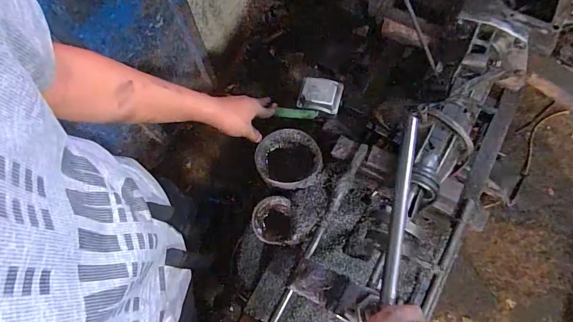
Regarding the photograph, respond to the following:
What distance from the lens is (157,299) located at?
15.82 inches

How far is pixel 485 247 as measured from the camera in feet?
4.05

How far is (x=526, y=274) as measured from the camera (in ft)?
4.06

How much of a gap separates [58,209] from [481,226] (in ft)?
4.11

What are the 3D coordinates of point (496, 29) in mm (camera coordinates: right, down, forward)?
(350, -220, 612)

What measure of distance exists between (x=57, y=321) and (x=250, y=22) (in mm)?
1321

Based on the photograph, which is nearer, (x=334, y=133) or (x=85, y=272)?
(x=85, y=272)

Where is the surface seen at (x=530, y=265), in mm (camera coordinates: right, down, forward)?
(828, 355, 1247)

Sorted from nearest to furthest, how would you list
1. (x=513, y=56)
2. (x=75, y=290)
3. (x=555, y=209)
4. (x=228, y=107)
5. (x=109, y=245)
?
(x=75, y=290), (x=109, y=245), (x=228, y=107), (x=513, y=56), (x=555, y=209)

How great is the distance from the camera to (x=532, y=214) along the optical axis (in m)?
1.28

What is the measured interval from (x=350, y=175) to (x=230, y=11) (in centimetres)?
89.3

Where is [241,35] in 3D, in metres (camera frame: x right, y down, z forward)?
(-0.172, -0.476, 1.392)

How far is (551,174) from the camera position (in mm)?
1340

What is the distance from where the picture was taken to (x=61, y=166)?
317mm

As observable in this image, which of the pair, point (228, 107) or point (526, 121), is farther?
point (526, 121)

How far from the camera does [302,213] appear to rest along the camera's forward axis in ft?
2.10

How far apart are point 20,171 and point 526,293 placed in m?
1.43

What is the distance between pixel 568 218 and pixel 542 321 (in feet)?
1.23

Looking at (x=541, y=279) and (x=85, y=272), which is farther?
(x=541, y=279)

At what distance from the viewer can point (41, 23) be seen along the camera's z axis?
35.3 cm

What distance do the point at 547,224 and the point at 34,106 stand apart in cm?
150.9

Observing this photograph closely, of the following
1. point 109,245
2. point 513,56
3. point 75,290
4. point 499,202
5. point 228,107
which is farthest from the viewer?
point 499,202

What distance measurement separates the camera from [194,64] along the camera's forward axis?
1185 millimetres
